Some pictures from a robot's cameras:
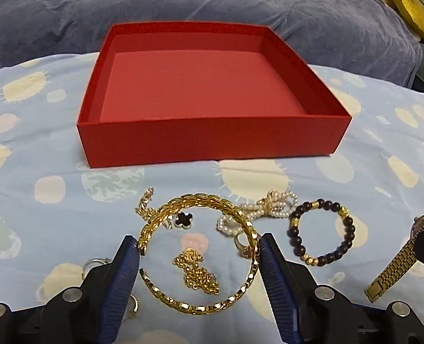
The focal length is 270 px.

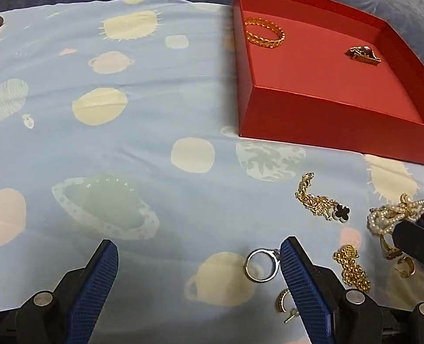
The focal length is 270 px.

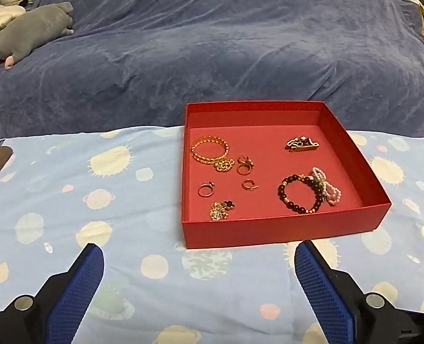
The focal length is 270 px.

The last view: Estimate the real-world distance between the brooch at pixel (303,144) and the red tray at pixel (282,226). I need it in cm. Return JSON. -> {"value_cm": 18.6}
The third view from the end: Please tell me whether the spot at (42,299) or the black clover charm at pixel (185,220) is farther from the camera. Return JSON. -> {"value": "black clover charm at pixel (185,220)"}
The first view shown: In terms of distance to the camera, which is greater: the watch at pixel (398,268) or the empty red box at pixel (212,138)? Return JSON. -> {"value": "empty red box"}
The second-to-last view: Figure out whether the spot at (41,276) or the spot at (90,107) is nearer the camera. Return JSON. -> {"value": "spot at (41,276)"}
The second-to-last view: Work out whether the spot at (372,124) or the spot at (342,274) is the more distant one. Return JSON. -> {"value": "spot at (372,124)"}
